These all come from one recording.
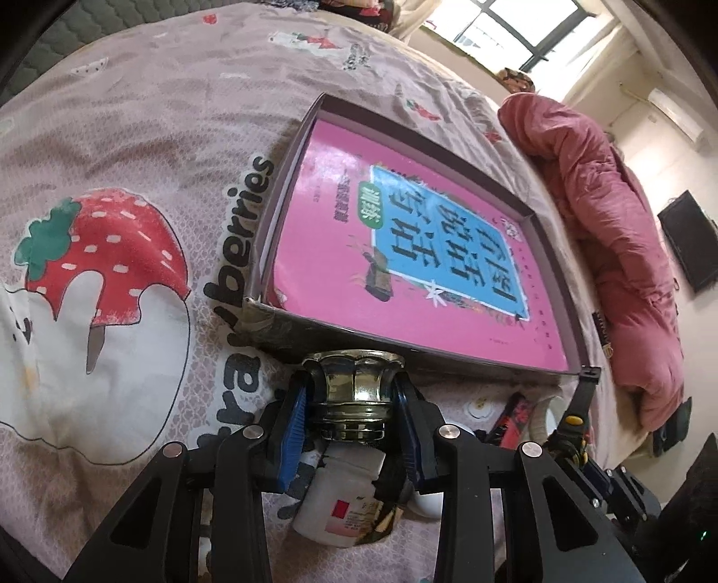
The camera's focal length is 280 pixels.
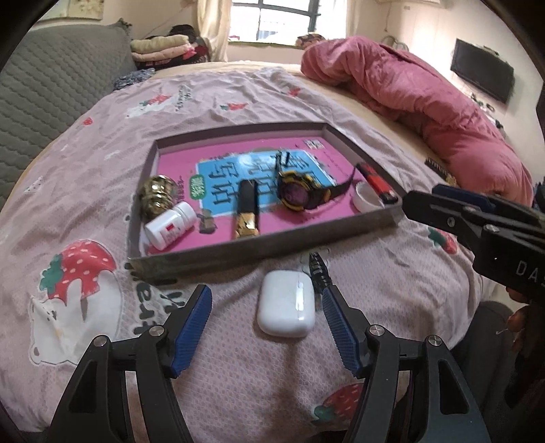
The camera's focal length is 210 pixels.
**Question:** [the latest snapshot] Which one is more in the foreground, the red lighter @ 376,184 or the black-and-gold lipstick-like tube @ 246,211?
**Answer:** That's the black-and-gold lipstick-like tube.

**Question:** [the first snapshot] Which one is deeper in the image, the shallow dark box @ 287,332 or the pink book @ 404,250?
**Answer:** The pink book is deeper.

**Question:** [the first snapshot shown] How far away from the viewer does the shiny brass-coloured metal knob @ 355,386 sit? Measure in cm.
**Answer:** That's 10.0 centimetres.

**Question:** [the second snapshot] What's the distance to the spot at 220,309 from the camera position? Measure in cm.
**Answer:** Close to 15.8 centimetres.

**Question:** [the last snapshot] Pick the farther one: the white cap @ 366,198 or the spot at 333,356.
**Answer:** The white cap @ 366,198, by depth.

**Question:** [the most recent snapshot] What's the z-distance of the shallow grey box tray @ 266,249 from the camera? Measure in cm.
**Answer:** That's 17.7 centimetres.

